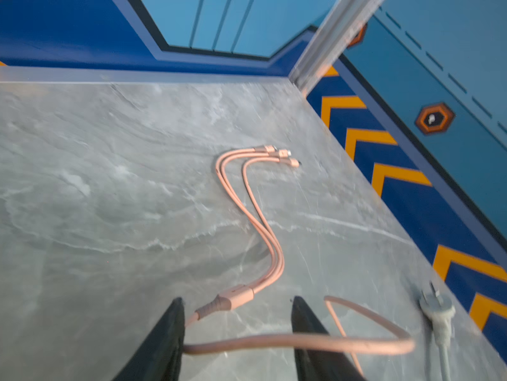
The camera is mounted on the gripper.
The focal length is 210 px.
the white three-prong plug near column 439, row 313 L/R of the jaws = right
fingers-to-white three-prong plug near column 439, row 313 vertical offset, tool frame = down by 14.6 cm
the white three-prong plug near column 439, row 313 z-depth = 24.7 cm
